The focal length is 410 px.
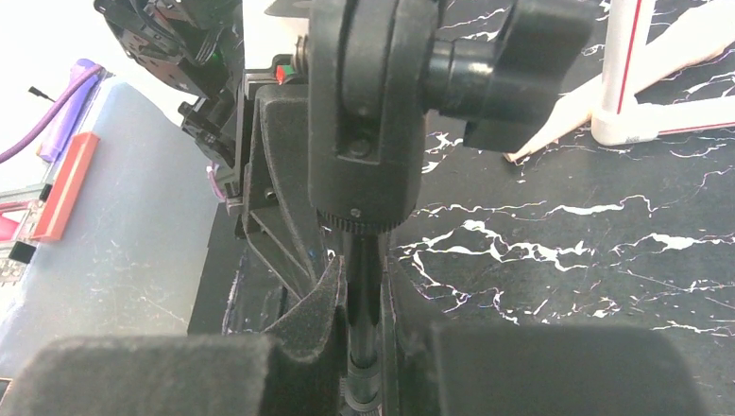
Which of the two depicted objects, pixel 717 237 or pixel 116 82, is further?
pixel 116 82

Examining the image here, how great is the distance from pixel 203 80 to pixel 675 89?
41.5 cm

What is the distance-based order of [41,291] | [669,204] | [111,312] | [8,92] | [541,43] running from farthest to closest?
[8,92]
[41,291]
[111,312]
[669,204]
[541,43]

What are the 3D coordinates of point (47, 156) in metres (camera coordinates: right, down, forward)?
(-0.607, -0.098, 0.779)

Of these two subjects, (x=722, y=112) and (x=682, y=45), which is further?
(x=682, y=45)

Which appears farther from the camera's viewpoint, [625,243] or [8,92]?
[8,92]

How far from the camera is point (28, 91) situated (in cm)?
204.1

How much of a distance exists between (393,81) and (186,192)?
1.914 feet

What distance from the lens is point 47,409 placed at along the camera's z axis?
1.18 inches

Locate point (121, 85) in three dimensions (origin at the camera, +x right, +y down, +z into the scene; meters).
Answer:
(-0.492, -0.245, 0.820)

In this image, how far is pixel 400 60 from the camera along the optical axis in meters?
0.073

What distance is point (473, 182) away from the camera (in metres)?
0.421

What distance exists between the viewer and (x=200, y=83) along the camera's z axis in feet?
0.854

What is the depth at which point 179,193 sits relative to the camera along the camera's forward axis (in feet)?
1.959

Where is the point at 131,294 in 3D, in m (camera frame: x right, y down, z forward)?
(-0.313, 0.115, 0.544)

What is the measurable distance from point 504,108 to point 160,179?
0.652m

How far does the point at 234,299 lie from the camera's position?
1.550 feet

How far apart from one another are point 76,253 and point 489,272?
2.020 ft

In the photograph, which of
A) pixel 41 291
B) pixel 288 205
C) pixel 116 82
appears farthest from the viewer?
pixel 116 82

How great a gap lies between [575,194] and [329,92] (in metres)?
0.360

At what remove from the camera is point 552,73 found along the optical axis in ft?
0.249

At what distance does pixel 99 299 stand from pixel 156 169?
8.13 inches

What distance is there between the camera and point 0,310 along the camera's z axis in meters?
0.640
